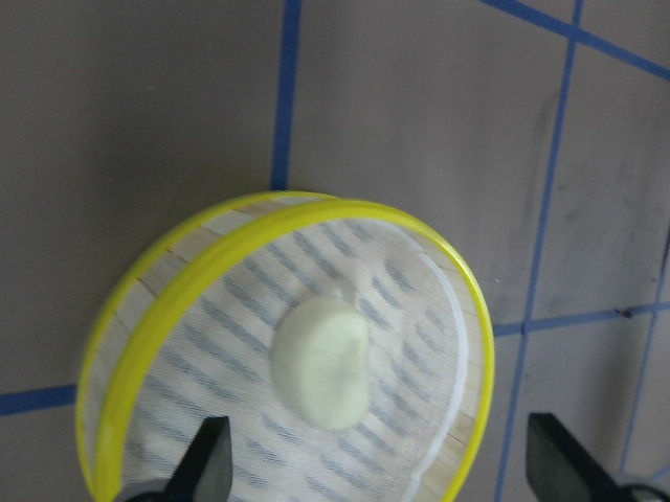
What is the depth value of point (613, 295)? No need to be exact. Write numbers in words.
=> four hundred ninety-seven millimetres
I'd like the distance from the camera to point (302, 474). No need to be exact. Write numbers in words.
=> two hundred sixty-one millimetres
Which of point (612, 186) or point (151, 291) is the shorter distance from the camera?
=> point (151, 291)
Point (185, 435): more than 100 millimetres from the lens or not? Return a boolean.
=> true
I'd like the distance from the camera to point (505, 146). No need to be exact. Write numbers in words.
=> three hundred fifty-eight millimetres
If I'm looking through this camera, how far away is point (82, 450)? No need to be exact. Write numbers in words.
=> two hundred twenty-six millimetres
